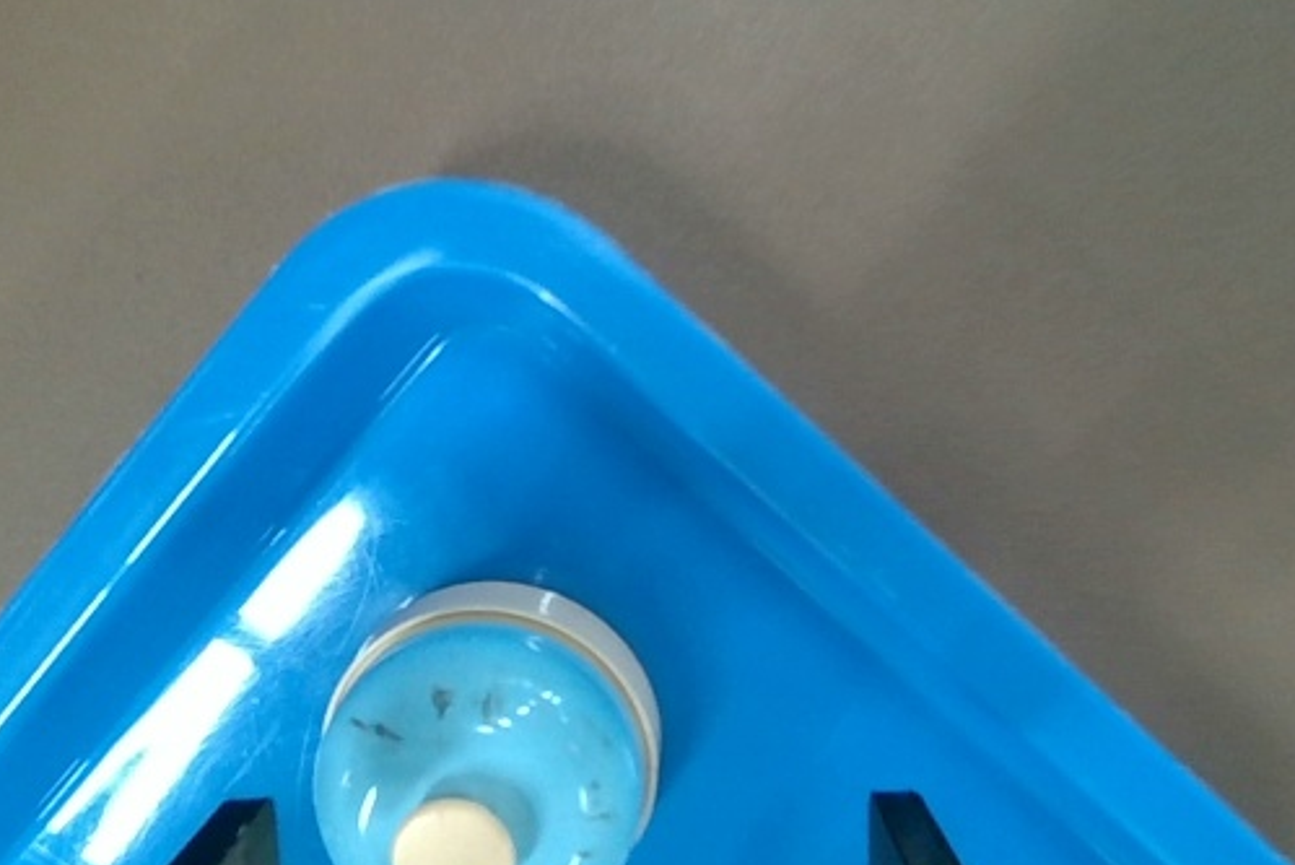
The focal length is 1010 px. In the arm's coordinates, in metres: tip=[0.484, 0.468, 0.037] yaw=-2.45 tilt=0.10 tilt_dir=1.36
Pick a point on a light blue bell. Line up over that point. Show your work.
Light blue bell: pixel (486, 788)
Where the gripper would land: (573, 811)
Error right in the image: about -0.014 m
Error up in the image: about 0.005 m
Image right, in the arm's axes = (cos(yaw), sin(yaw)) = (cos(-2.45), sin(-2.45)) = (-0.770, -0.638)
Image up, in the arm's axes = (-sin(yaw), cos(yaw)) = (0.638, -0.770)
Move = error right * image right + error up * image up = -0.014 * (-0.770, -0.638) + 0.005 * (0.638, -0.770) = (0.014, 0.005) m
Goal = tip + move = (0.484, 0.468) + (0.014, 0.005) = (0.498, 0.473) m
Distance to move = sqrt(0.014^2 + 0.005^2) = 0.015 m
Lined up to begin with (within 0.02 m)? 0.015 < 0.02, so yes
